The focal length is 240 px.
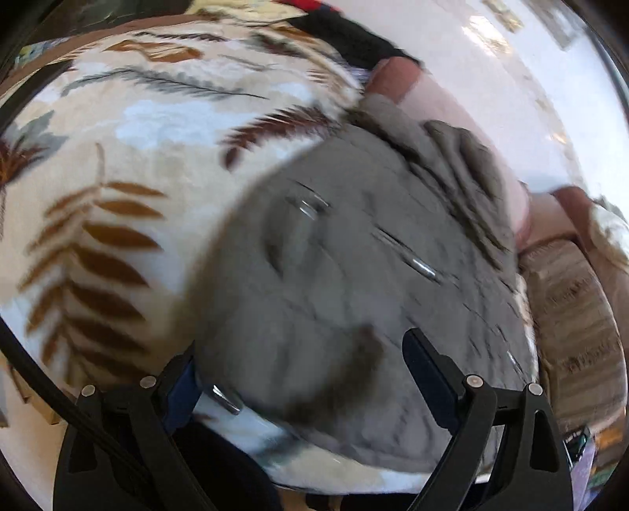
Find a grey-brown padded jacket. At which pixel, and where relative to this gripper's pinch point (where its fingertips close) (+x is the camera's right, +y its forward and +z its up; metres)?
(354, 256), offset (0.026, 0.020, 0.040)

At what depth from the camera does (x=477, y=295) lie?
0.251 m

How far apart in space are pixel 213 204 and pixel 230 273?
0.205 ft

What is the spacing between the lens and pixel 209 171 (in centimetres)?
15.0

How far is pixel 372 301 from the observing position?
13.9cm

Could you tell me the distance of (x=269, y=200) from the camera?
137 millimetres

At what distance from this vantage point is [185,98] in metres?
0.175

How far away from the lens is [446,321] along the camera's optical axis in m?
0.181

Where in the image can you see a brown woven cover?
[570, 315]

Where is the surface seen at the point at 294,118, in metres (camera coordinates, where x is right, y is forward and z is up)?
(-0.021, 0.231, 0.160)

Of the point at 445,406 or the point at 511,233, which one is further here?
the point at 511,233

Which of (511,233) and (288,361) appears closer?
(288,361)

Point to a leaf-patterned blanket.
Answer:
[118, 138]

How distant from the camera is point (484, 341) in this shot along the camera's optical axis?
0.212 metres

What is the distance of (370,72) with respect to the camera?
53.6 centimetres

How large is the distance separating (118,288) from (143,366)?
0.136 ft

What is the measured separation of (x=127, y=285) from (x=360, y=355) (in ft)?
0.415

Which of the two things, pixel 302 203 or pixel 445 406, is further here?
pixel 302 203

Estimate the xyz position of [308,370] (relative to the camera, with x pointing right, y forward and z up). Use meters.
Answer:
(-0.002, 0.103, -0.049)

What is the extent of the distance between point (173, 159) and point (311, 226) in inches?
4.32
